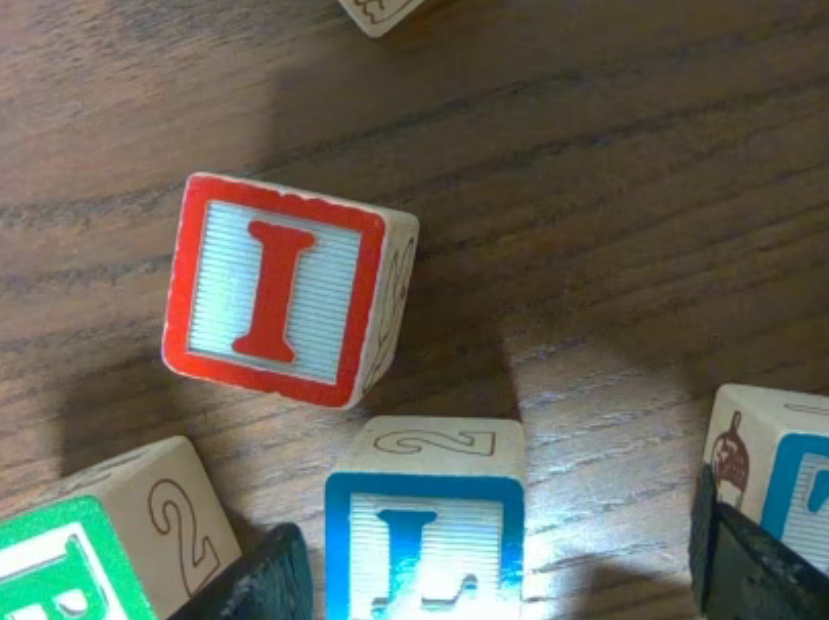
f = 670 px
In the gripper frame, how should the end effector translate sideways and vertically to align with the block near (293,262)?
2.8 cm left, 4.1 cm up

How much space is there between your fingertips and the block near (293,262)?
5.3 cm

